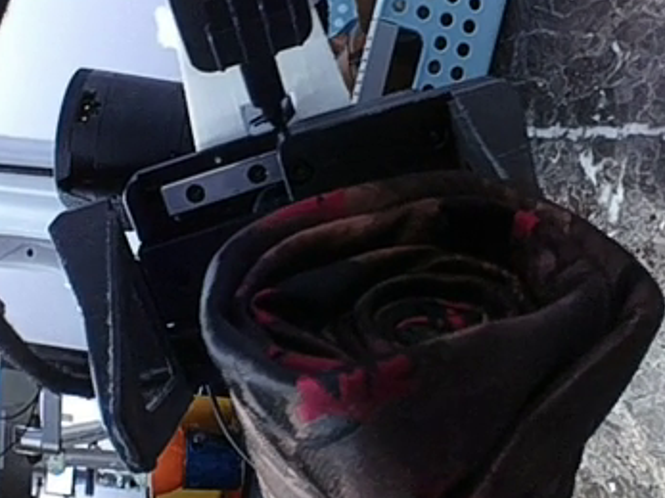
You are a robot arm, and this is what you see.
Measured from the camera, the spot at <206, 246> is 0.20 metres away.
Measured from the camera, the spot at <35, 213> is 0.32 metres away.
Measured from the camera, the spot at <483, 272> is 0.12 metres away.
